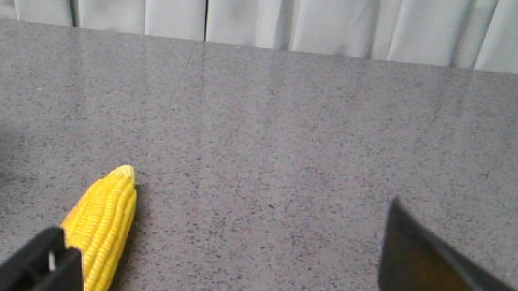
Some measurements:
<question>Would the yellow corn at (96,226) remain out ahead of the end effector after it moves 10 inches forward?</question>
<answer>no</answer>
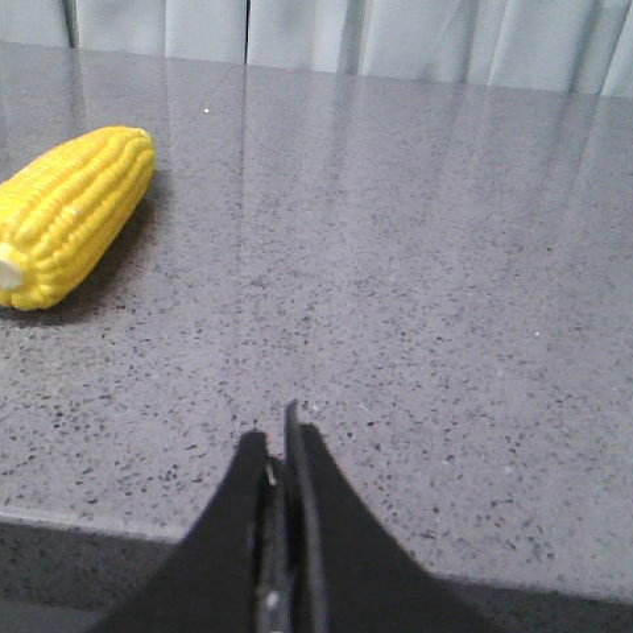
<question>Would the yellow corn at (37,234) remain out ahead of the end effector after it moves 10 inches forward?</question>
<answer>no</answer>
